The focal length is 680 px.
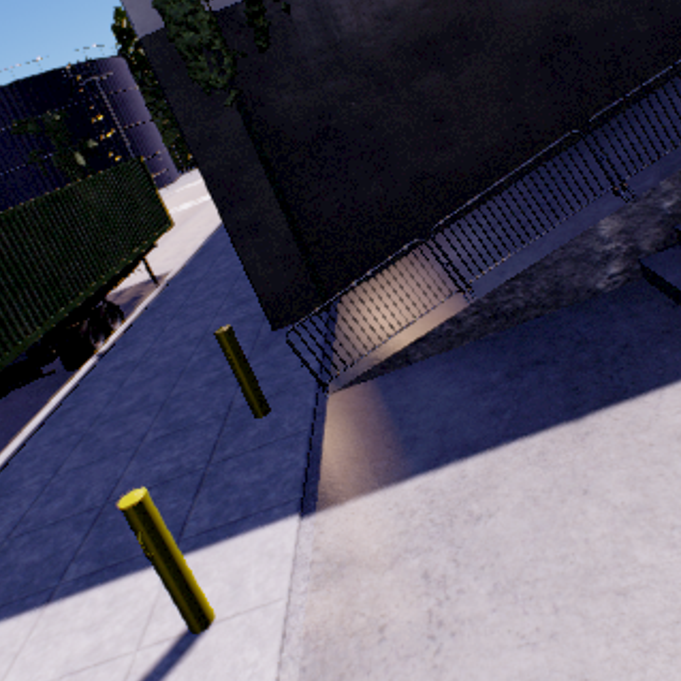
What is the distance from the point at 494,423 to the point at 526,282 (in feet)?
7.02

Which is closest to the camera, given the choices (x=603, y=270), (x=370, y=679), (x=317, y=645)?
(x=370, y=679)

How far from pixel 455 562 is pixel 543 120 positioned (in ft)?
25.4

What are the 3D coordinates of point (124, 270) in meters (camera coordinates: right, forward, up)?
(-5.89, 19.30, 2.08)

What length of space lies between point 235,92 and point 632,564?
8.15 m

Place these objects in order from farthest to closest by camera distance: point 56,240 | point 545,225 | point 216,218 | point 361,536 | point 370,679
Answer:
point 216,218 > point 56,240 > point 545,225 > point 361,536 > point 370,679

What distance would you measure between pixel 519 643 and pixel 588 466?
1604 mm

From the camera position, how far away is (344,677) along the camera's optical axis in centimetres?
469

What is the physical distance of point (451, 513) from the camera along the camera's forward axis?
5611 millimetres

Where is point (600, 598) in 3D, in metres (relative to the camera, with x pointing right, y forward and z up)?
(1.61, 4.32, -1.54)

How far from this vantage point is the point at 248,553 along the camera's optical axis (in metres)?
6.24

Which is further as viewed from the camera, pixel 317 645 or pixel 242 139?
pixel 242 139

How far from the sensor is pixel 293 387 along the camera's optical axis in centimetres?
903

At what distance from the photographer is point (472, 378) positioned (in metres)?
7.37

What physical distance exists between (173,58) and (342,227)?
366 cm

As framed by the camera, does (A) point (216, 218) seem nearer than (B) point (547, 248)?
No

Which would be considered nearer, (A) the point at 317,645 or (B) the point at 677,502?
(B) the point at 677,502

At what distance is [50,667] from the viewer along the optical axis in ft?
19.8

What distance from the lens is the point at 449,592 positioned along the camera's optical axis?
491 cm

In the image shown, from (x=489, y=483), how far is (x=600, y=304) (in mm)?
3043

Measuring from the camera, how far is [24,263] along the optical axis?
13816 millimetres

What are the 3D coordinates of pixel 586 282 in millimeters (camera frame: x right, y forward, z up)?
(2906, 7823, 704)

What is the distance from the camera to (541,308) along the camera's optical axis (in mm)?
7963
